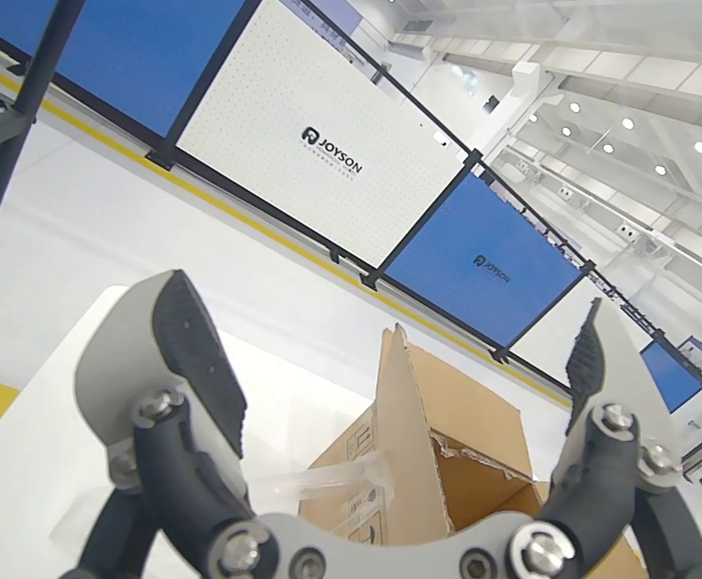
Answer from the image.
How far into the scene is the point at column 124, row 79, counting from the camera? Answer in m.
2.09m

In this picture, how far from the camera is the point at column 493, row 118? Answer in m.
6.32m

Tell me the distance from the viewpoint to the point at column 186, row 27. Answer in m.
1.99m

